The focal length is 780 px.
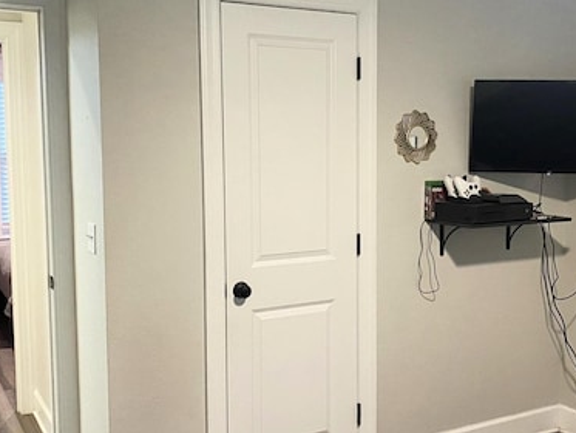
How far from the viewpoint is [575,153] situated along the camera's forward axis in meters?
3.47

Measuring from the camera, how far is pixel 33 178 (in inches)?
167

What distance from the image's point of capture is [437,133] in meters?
3.52

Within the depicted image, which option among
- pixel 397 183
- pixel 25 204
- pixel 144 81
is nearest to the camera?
pixel 144 81

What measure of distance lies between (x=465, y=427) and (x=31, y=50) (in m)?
2.88

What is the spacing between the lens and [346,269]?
3372mm

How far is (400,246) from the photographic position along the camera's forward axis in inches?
138

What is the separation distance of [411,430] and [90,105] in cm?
202

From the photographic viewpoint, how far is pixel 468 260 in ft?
12.1

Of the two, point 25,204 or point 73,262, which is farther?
point 25,204

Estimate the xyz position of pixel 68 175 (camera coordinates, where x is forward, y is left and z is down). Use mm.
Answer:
(3322, 906, -169)

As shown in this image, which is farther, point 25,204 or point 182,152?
point 25,204

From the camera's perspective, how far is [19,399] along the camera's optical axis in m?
4.48

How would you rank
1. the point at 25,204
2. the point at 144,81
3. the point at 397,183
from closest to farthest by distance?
the point at 144,81 < the point at 397,183 < the point at 25,204

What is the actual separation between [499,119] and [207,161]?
1.36m

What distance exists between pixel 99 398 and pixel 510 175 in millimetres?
2116

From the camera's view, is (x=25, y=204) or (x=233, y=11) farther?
(x=25, y=204)

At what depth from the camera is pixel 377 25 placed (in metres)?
3.32

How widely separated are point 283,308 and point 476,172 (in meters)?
1.13

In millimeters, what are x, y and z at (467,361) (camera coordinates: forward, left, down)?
(3730, -863, 696)

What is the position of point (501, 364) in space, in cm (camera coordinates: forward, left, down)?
(383, -106, 73)

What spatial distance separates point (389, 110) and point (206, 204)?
934mm

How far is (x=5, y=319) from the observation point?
6.79m
